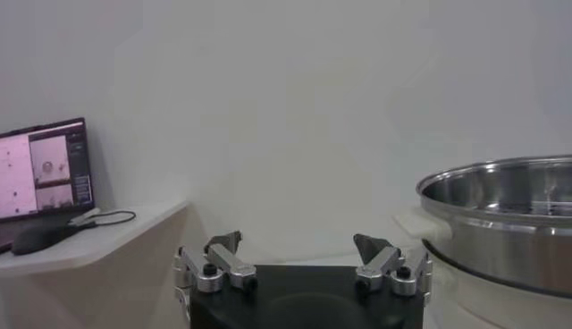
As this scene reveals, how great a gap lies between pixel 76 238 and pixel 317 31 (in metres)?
0.670

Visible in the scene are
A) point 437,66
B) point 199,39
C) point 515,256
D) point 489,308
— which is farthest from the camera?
point 199,39

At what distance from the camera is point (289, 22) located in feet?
2.296

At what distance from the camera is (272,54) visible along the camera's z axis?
0.714 metres

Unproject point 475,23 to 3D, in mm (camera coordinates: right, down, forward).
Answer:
(413, -310, 636)

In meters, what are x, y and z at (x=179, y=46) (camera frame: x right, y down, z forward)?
(-0.275, -0.302, 0.743)

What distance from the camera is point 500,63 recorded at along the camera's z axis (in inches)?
25.12

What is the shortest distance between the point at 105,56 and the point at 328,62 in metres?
0.585

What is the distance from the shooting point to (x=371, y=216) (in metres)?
0.725

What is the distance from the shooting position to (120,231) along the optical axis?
54.0 centimetres

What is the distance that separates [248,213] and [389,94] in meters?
0.453

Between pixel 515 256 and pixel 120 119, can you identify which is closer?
pixel 515 256

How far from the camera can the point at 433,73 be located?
0.666 metres

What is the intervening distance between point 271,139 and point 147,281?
537mm

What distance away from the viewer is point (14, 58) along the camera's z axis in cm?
80.9

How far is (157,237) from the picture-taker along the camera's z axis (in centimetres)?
80.7

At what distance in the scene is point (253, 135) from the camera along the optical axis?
74.2 cm

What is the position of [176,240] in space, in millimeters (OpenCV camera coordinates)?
(-303, 205, 802)

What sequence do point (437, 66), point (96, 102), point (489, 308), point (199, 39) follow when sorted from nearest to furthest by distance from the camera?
point (489, 308), point (437, 66), point (199, 39), point (96, 102)

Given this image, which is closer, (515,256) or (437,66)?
(515,256)

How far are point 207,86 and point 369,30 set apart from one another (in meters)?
0.413

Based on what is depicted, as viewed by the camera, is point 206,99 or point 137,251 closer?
point 206,99

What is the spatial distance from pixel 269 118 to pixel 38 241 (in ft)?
1.694
